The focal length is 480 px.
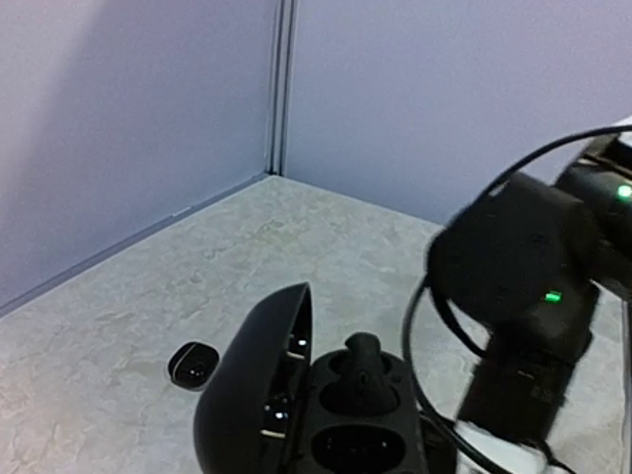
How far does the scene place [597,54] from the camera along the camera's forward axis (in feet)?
2.130

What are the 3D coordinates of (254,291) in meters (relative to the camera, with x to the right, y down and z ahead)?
(-0.079, 0.070, 0.621)

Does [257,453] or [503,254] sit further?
[503,254]

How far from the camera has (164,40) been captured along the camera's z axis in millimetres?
676

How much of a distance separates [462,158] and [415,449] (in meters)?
0.824

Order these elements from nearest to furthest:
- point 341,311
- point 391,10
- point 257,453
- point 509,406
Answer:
point 257,453 < point 509,406 < point 341,311 < point 391,10

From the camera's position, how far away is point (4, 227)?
0.537 metres

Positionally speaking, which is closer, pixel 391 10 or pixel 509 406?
pixel 509 406

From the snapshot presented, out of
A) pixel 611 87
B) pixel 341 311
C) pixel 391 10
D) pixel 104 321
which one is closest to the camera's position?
pixel 104 321

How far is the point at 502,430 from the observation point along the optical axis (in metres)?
0.226

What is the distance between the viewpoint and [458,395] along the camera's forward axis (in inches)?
18.78

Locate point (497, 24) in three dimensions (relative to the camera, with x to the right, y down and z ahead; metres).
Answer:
(0.297, -0.358, 0.717)

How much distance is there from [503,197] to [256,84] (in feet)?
2.607

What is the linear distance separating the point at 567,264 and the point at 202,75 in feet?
2.364

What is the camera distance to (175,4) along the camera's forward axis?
667 mm

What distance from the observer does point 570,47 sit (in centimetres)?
66.9

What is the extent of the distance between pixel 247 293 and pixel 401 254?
25.2 cm

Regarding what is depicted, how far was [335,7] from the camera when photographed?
0.855 meters

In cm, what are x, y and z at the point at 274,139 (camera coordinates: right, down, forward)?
(-8.9, -20.9, 102.6)

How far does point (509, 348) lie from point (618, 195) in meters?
0.102

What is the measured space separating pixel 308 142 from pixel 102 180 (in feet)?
1.524

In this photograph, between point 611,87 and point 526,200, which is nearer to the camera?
point 526,200

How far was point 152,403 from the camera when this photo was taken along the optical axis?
1.441ft
